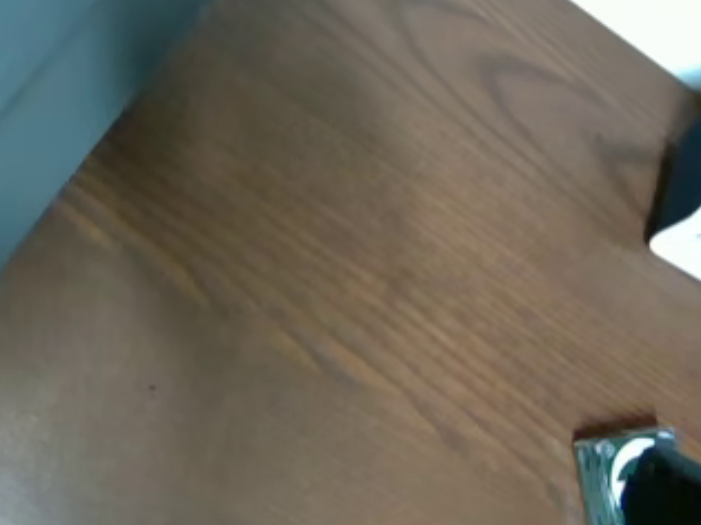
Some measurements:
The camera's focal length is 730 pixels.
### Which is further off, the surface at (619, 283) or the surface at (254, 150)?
the surface at (619, 283)

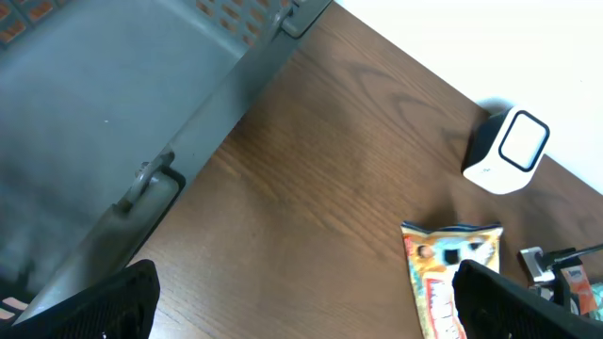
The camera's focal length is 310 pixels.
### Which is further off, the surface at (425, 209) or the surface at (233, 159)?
the surface at (425, 209)

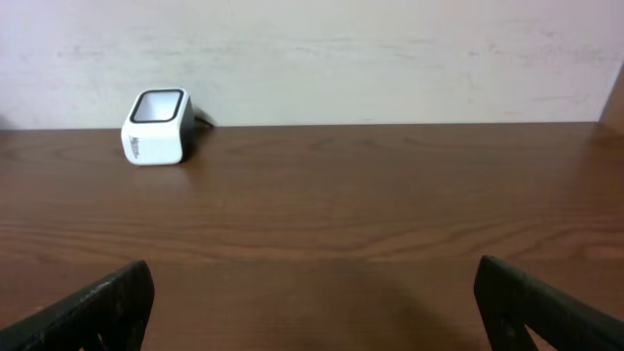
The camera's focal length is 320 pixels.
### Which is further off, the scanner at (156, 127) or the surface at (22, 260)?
the scanner at (156, 127)

